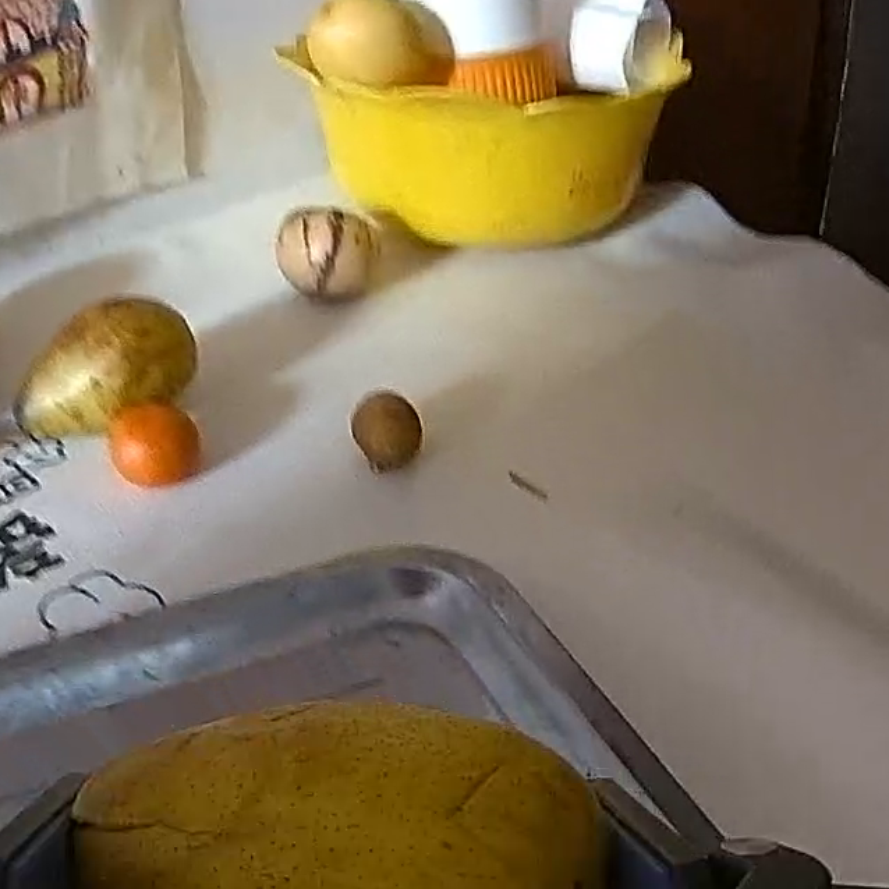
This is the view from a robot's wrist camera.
Which edge of the photo, left or right, is the pear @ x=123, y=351 farther from?
A. left B. right
B
If this image were split down the middle into two tiles, which tile would lack the pear, right or left?
A. left B. right
B
